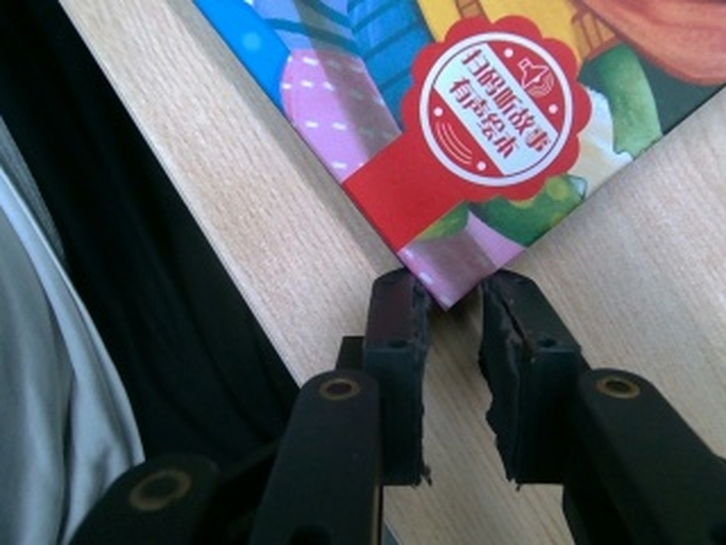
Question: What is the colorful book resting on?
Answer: A light wooden surface

Question: So how far away from us is the red round seal located at column 497, row 107 in this picture? Report lengths in mm. A rough figure will do.
Answer: Approx. 84 mm

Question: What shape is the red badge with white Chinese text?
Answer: Round with a scalloped edge

Question: The point at column 659, row 194 is how far from the camera? Report lengths in mm. A rough figure will do.
Answer: Approx. 104 mm

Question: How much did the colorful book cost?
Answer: Can't tell from the photo

Question: Estimate, in the real 3D scene, the distance from the point at column 659, row 194 to the red round seal located at column 497, row 107. Report lengths in mm. A rough figure will do.
Answer: Approx. 48 mm

